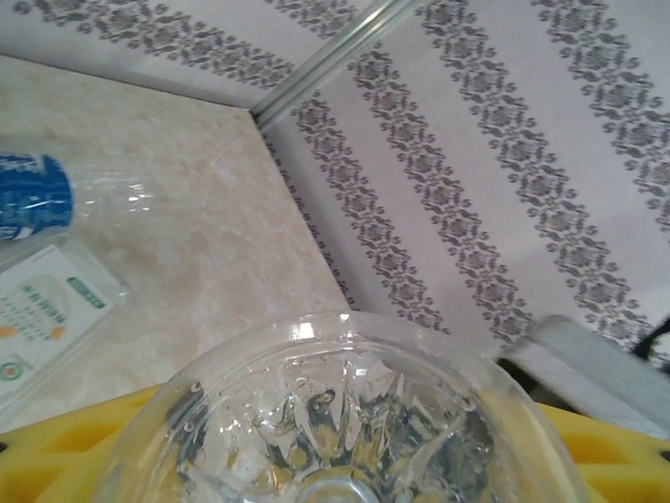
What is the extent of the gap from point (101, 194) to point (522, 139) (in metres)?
0.559

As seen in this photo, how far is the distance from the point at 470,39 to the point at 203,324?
553 mm

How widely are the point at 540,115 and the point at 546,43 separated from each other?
9.7 cm

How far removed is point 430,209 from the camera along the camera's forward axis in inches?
26.80

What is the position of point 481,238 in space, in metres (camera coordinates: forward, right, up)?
(0.654, 0.243, 0.026)

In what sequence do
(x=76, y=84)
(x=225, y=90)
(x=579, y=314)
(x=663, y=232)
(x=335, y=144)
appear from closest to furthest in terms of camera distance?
1. (x=76, y=84)
2. (x=663, y=232)
3. (x=579, y=314)
4. (x=225, y=90)
5. (x=335, y=144)

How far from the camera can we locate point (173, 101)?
557 mm

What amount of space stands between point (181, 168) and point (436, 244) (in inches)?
16.25

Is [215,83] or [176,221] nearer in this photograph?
[176,221]

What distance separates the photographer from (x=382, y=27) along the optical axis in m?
0.657

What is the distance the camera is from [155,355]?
0.370 metres

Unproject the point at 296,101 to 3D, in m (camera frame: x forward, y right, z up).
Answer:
(0.748, -0.057, 0.280)

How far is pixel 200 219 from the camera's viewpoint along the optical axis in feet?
1.628

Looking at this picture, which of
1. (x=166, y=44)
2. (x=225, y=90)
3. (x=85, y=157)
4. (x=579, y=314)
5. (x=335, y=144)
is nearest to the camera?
(x=85, y=157)

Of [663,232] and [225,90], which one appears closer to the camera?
[663,232]

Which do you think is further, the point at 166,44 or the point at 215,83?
the point at 215,83

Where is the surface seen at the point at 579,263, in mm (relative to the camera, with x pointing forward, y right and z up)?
(598, 368, -12)

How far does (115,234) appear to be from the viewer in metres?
0.392

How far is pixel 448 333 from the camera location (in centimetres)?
70.3

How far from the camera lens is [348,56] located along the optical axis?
2.265 ft

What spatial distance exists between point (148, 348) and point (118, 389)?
0.149 ft

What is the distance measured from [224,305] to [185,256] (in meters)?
0.070

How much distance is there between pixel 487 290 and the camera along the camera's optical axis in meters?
0.663
